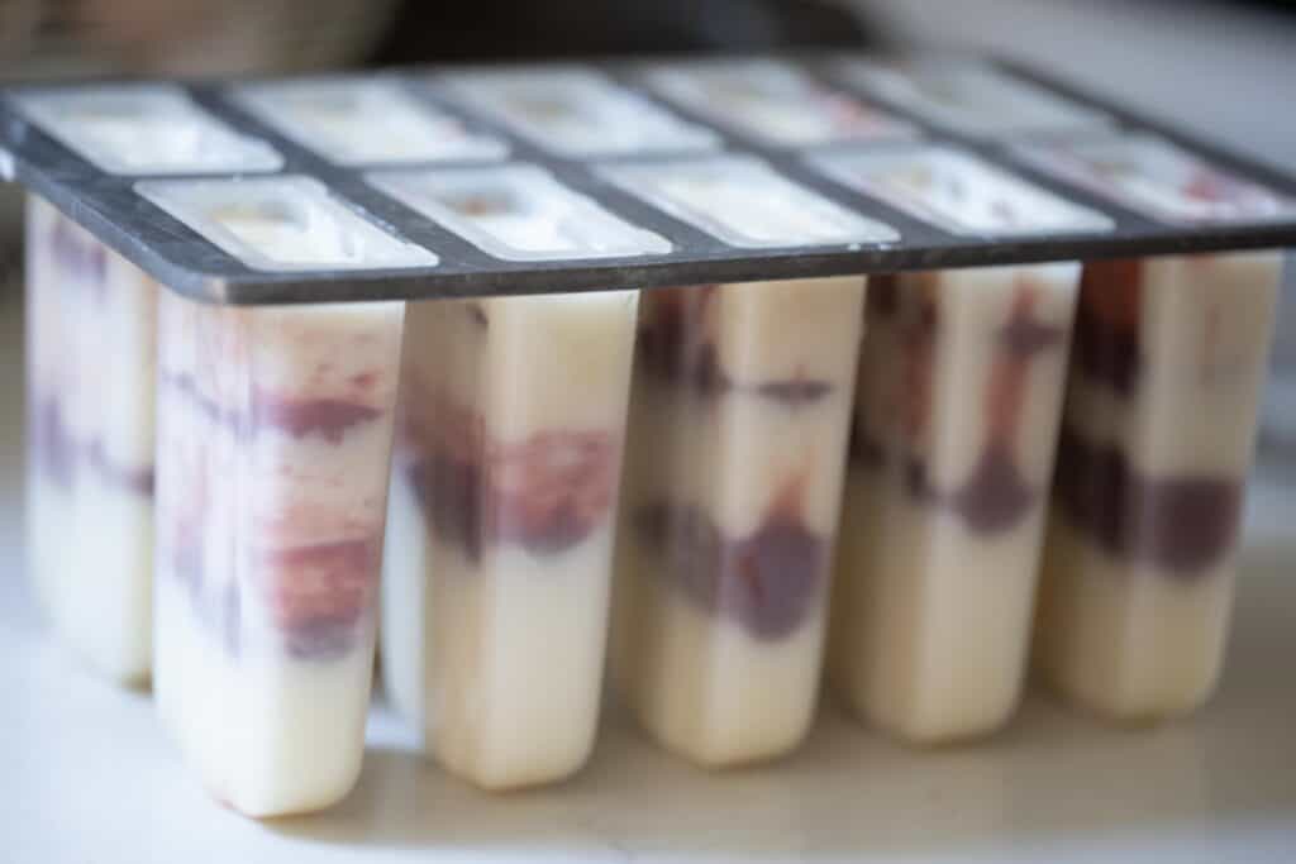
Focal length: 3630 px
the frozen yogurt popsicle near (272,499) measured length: 11 cm.
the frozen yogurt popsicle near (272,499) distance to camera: 60 cm.
